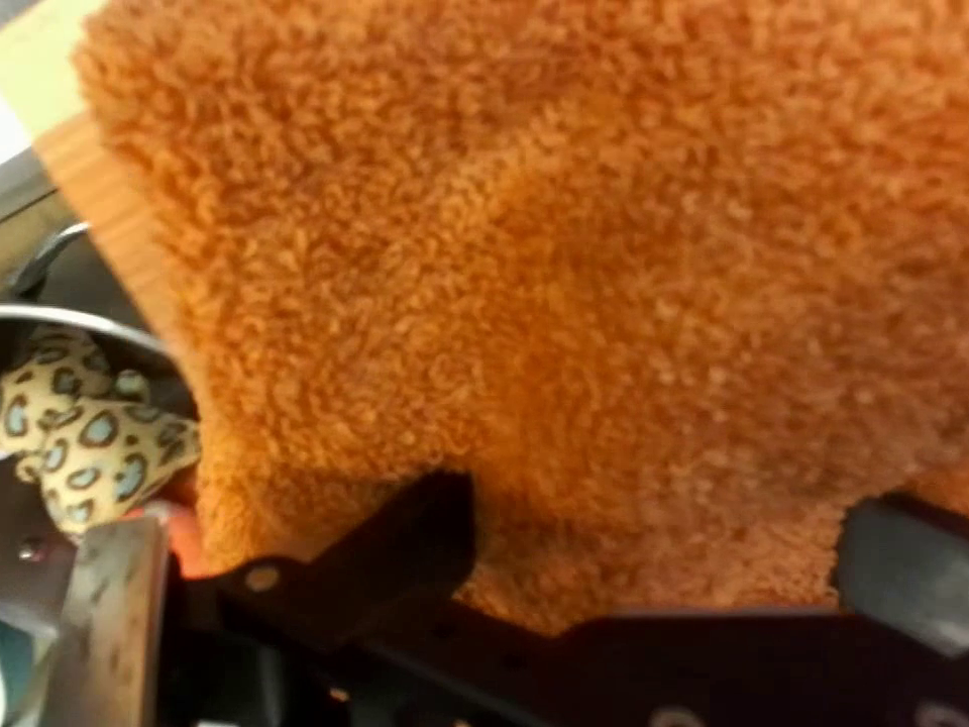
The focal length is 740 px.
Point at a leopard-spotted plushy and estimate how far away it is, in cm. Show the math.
Pixel: (69, 420)
Edges: (0, 379), (156, 492)
Span in the image = √((156 − 0)² + (492 − 379)²) = 193 px
Physical span ≈ 5.7 cm
Distance = focal length × physical span ÷ span in the image = 740 × 5.7 ÷ 193 = 21.9 cm
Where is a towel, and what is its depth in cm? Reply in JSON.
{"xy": [683, 261], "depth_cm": 10.3}
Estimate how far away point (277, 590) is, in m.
0.10
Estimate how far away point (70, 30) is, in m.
0.12
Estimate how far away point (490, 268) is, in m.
0.11
